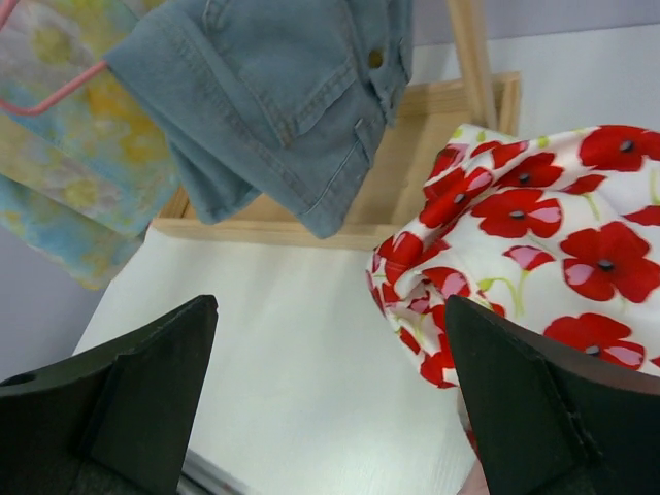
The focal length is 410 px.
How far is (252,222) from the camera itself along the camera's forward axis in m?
0.60

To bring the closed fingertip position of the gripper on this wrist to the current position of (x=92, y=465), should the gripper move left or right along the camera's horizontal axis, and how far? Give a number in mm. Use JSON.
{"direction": "left", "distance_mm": 43}

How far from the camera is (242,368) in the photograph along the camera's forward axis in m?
0.56

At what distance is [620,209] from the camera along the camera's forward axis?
275 millimetres

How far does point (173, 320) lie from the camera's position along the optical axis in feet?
0.38

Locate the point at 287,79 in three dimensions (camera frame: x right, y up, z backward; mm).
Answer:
(-37, 134, -314)

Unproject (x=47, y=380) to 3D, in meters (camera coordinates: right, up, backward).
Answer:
(-0.052, -0.023, -0.073)

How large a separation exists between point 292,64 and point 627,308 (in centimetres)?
29.0

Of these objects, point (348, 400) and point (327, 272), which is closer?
point (348, 400)

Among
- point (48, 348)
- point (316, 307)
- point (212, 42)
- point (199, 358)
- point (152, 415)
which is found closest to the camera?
point (152, 415)

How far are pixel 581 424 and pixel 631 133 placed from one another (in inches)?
12.66

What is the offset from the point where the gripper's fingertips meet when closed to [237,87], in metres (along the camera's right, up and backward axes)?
(-0.066, 0.135, -0.134)

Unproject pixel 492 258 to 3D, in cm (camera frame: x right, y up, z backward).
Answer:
(11.0, -0.4, -28.0)

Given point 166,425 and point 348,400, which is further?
point 348,400

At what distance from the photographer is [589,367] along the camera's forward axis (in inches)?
3.14

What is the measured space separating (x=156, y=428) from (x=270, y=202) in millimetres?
573

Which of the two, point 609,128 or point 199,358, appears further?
point 609,128

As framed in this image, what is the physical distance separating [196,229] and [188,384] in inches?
23.28

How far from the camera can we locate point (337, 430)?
1.544 ft

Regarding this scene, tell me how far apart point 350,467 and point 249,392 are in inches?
6.70

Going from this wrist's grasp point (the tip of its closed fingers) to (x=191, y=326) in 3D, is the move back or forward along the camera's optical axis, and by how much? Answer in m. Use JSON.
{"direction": "back", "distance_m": 0.025}

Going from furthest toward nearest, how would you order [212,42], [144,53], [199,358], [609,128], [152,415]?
[609,128]
[212,42]
[144,53]
[199,358]
[152,415]

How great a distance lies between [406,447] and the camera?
43.2 centimetres

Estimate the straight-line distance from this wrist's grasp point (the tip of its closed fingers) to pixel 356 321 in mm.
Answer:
375

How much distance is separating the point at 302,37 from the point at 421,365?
293 millimetres

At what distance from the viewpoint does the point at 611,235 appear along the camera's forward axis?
0.878 ft

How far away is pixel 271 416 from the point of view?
514 millimetres
